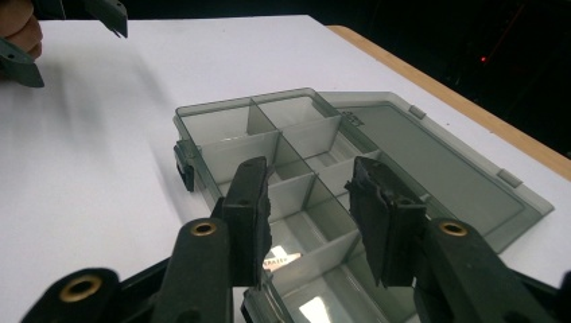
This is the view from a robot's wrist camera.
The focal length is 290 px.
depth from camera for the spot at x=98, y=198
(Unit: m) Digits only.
0.203
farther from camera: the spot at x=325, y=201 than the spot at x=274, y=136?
No
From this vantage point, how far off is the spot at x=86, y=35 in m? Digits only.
0.367
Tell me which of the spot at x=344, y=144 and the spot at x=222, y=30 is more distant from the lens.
spot at x=222, y=30
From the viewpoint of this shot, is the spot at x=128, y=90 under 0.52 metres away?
Yes
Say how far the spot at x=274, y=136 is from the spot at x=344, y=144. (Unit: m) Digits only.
0.073
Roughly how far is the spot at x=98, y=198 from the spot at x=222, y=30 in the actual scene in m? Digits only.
0.346
